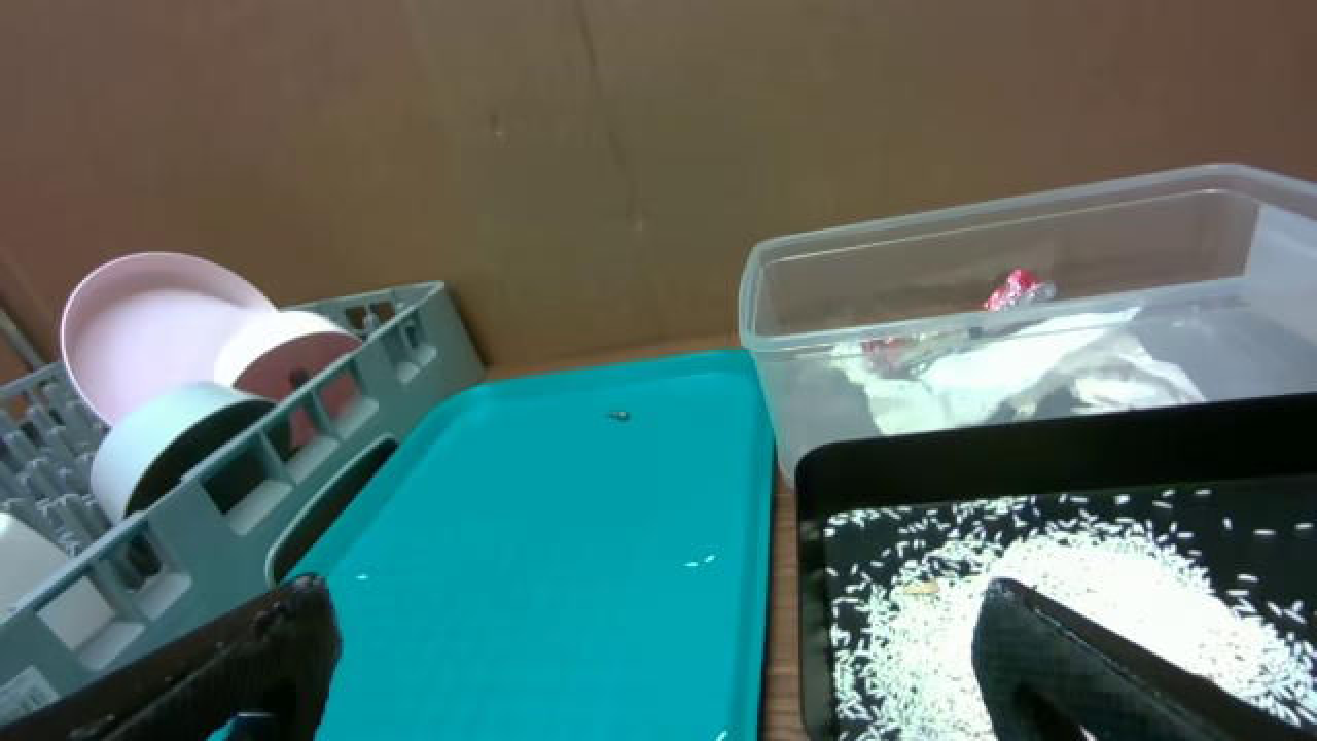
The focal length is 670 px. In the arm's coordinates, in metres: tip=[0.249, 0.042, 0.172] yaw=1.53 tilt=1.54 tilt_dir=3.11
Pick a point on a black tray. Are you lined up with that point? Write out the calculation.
Black tray: pixel (1231, 445)
Where the gripper would land if lowered vertically: below the picture
Gap right in the picture ≈ 0.248 m
Gap up in the picture ≈ 0.203 m
Picture right, in the arm's axes = (cos(yaw), sin(yaw)) = (cos(1.53), sin(1.53)) = (0.041, 0.999)
Picture up, in the arm's axes = (-sin(yaw), cos(yaw)) = (-0.999, 0.041)
Move = gap right * picture right + gap up * picture up = 0.248 * (0.041, 0.999) + 0.203 * (-0.999, 0.041) = (-0.193, 0.256) m
New position = tip + move = (0.249, 0.042) + (-0.193, 0.256) = (0.056, 0.298) m
Length of the move = sqrt((-0.193)^2 + 0.256^2) = 0.321 m
Lined up (within 0.02 m)? 0.321 >= 0.02, so no
